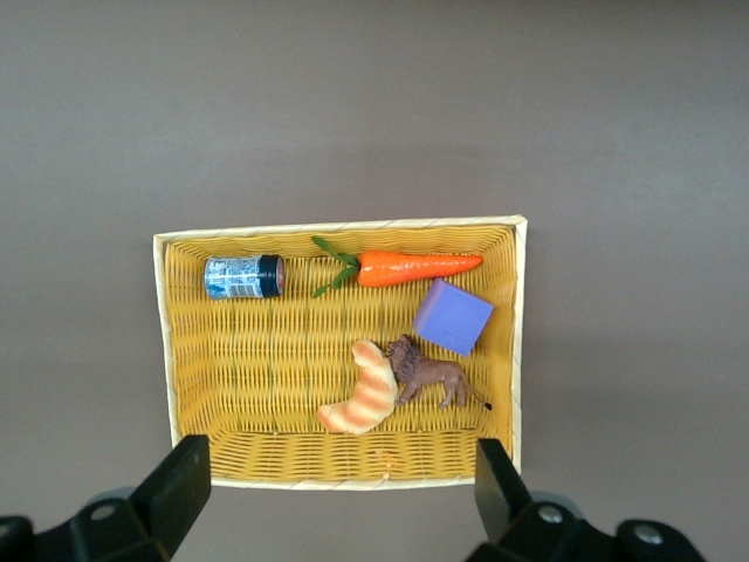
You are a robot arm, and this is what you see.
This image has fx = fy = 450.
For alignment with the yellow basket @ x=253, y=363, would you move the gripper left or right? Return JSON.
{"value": "left"}
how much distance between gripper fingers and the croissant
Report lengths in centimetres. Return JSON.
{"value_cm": 36.5}
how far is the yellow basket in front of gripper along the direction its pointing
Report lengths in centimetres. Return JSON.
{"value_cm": 37.7}
